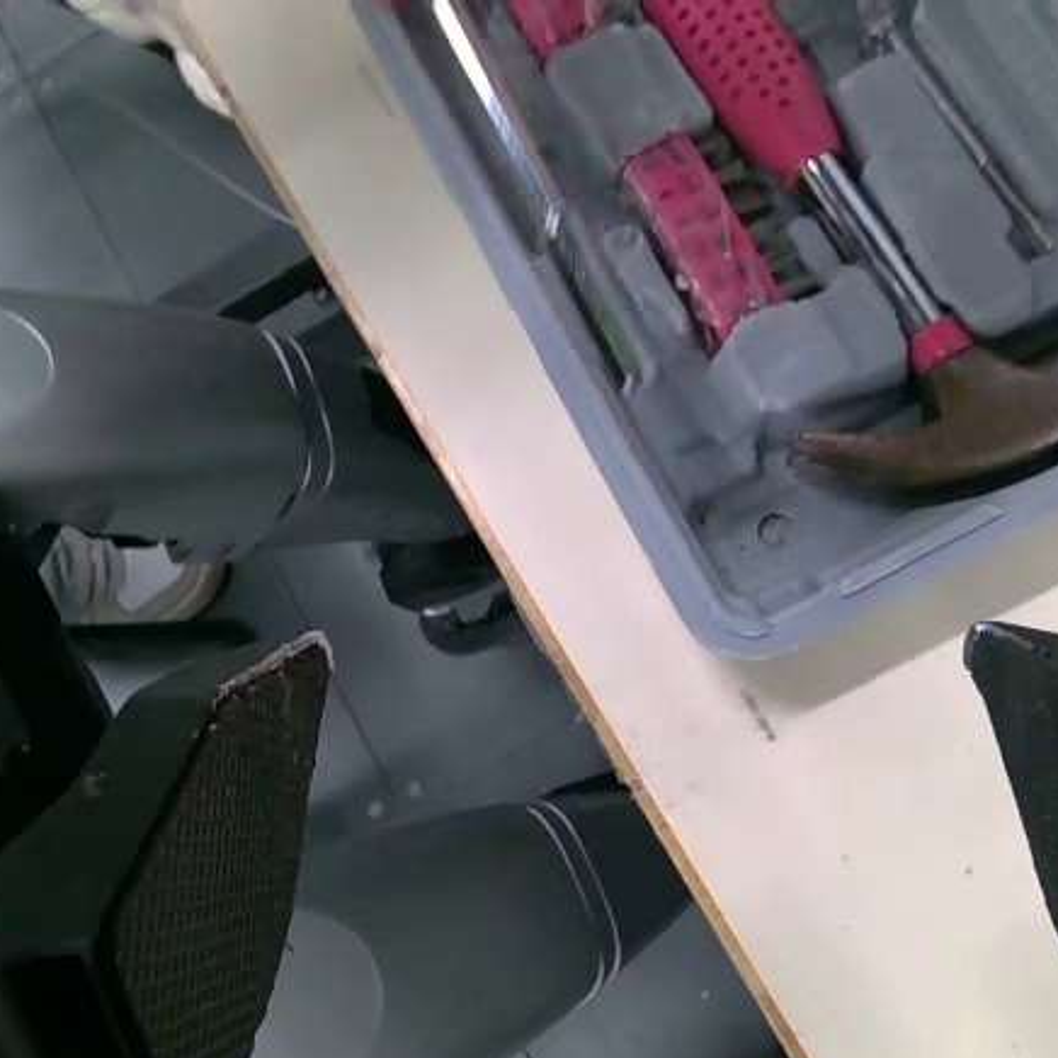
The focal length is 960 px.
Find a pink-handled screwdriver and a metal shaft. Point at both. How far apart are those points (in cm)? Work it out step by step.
Pink-handled screwdriver: at (736, 47), depth ≈ 20.7 cm
Metal shaft: at (852, 224), depth ≈ 20.2 cm
Difference across the image ≈ 4.7 cm
Depth difference = 20.7 − 20.2 = 0.5 cm
Distance = √(difference across the image² + depth difference²) = √(4.7² + 0.5²) = 4.7 cm
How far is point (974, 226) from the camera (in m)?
0.197
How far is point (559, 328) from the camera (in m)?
0.205
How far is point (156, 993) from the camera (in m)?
0.061
